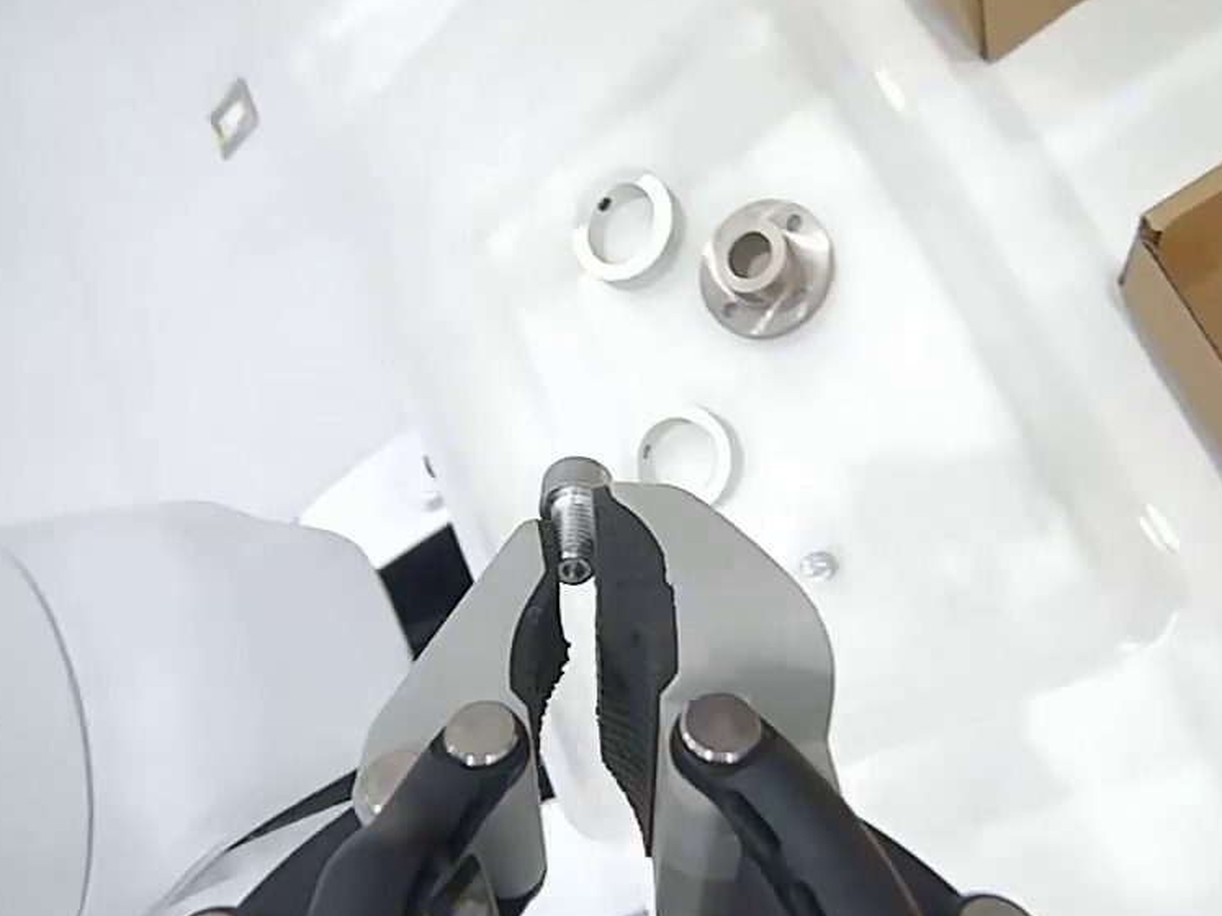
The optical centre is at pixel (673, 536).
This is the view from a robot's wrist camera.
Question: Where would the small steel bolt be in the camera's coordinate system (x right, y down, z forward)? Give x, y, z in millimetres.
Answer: (-11, -7, 129)

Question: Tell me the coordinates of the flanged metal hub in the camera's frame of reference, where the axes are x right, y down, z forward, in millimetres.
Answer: (48, -108, 305)

